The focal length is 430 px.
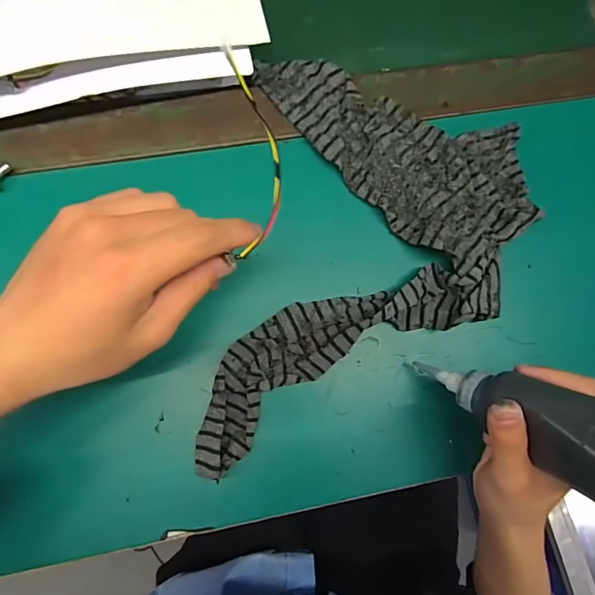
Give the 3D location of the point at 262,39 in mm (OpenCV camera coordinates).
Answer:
(-27, -201, 360)

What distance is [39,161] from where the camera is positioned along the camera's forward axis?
354mm

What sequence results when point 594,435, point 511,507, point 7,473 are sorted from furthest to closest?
point 7,473 > point 511,507 > point 594,435

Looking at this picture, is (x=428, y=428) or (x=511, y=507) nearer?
(x=511, y=507)

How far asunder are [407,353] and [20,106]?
0.354 m

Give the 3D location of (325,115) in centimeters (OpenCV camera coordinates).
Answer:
(2.3, -15.1, 37.7)

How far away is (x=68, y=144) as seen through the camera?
1.179 feet

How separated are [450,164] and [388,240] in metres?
0.079

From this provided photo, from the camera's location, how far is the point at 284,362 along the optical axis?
1.128ft

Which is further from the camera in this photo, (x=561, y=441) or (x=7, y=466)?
(x=7, y=466)

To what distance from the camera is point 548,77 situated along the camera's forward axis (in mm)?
423

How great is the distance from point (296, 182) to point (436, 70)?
0.165 metres

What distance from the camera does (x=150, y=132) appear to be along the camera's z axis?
1.212ft

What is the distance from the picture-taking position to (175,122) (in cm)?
37.3

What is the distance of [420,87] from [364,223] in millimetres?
134

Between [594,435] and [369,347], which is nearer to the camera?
[594,435]

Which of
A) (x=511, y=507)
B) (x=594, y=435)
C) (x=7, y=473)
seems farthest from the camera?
(x=7, y=473)

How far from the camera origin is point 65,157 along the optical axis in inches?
14.04

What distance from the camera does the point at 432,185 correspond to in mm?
369

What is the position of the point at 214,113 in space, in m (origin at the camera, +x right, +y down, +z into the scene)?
(-0.070, -0.153, 0.379)

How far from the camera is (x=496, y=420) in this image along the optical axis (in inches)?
10.34

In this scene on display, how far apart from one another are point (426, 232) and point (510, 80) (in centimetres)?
17.5

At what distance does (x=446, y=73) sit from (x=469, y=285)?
0.196 meters
